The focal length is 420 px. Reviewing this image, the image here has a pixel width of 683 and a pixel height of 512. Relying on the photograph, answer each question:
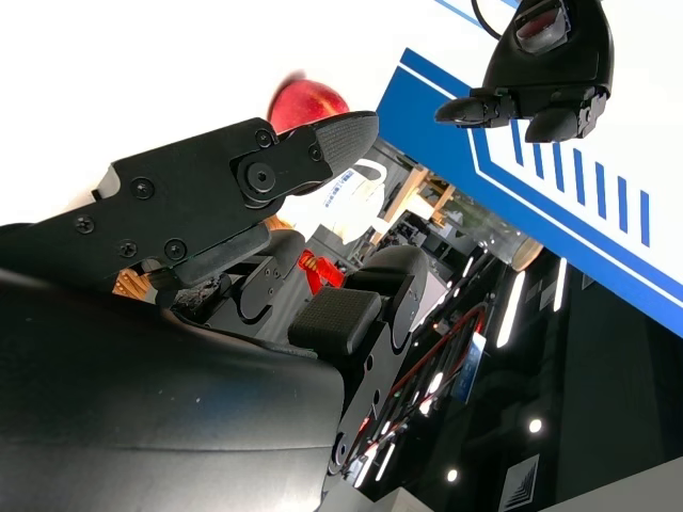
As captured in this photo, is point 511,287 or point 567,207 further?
point 511,287

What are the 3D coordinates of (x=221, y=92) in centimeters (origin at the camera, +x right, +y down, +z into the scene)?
(-9.3, -12.6, 31.7)

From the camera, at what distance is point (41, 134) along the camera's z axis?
212 millimetres

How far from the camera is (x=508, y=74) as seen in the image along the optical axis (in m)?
0.32

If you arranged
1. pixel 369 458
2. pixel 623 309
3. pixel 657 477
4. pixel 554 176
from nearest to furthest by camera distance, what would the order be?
1. pixel 554 176
2. pixel 657 477
3. pixel 623 309
4. pixel 369 458

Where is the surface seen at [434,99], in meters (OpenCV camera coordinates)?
(0.249, -0.439, 1.154)

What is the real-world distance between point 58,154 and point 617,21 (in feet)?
3.08

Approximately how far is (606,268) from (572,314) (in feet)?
10.76

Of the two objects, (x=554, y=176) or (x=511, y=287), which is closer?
(x=554, y=176)

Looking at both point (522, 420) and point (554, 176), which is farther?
point (522, 420)

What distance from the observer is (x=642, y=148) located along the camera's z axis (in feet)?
3.15

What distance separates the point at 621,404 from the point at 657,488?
863mm

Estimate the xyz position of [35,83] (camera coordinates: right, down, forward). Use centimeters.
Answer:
(-14.6, -8.3, 19.6)

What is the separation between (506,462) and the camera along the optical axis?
356.7 centimetres

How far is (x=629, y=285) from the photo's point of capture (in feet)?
3.91

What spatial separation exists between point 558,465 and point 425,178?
282.2cm

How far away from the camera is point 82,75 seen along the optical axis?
0.702 feet

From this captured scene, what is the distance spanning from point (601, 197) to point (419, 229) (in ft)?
15.45

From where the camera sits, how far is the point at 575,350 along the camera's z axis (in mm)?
3756

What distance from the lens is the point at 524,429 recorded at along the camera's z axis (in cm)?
364.5

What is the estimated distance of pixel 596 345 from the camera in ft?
11.88

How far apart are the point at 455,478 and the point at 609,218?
140.71 inches

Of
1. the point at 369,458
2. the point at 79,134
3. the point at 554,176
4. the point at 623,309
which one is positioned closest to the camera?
the point at 79,134
